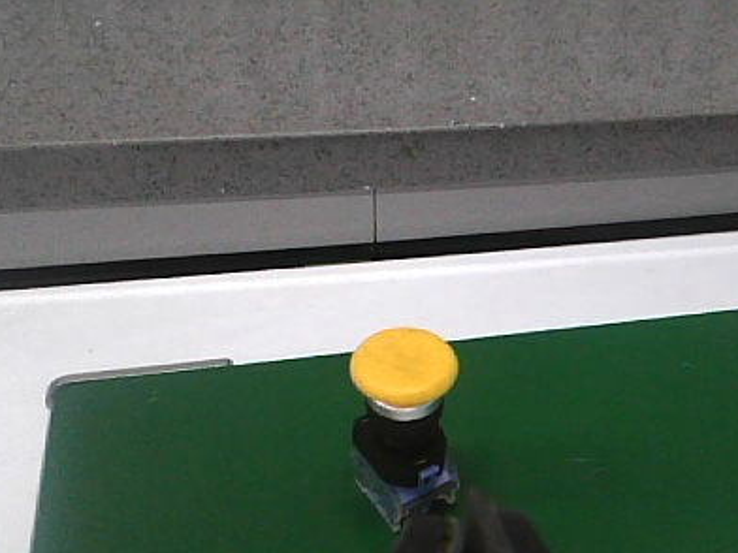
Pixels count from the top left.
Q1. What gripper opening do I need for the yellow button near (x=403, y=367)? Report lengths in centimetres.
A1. 3.6 centimetres

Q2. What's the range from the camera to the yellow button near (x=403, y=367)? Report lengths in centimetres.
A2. 31.0 centimetres

